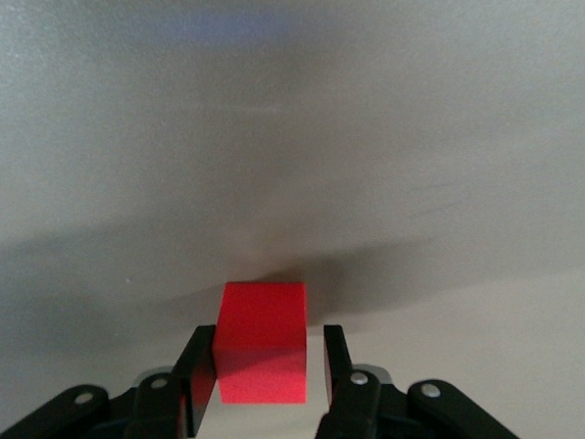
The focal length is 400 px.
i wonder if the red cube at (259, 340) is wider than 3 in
no
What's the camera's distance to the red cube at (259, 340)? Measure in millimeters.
146 mm
